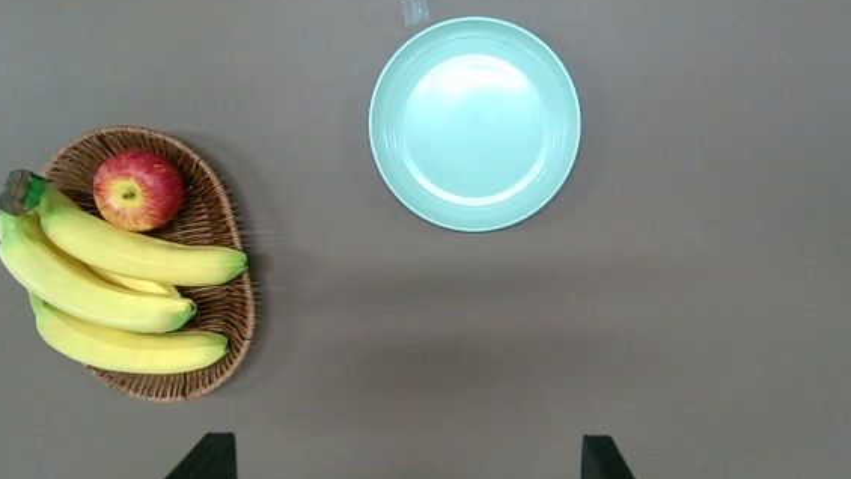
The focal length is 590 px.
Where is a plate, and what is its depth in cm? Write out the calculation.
Location: (475, 110)
Opposite edges: (475, 17), (475, 231)
Size in the image = 231 - 17 = 214 px
True size: about 19.8 cm
Depth = focal length * true size / size in the image = 590 * 19.8 / 214 = 54.6 cm
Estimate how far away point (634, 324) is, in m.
0.590
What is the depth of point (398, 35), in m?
0.557
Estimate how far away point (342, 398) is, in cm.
61.6
